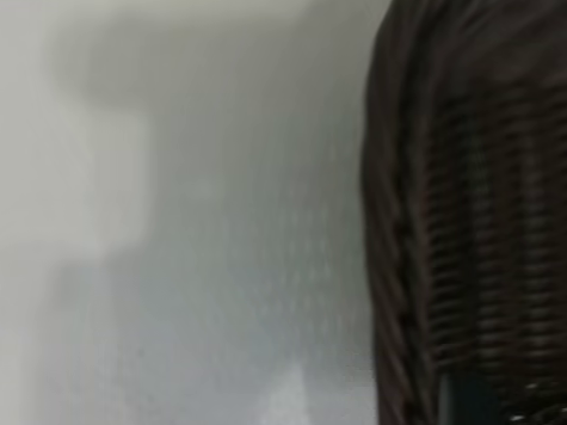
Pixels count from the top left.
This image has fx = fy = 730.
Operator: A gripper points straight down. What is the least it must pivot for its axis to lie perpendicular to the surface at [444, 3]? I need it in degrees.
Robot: 12 degrees.
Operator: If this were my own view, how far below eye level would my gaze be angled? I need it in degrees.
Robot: 80 degrees.
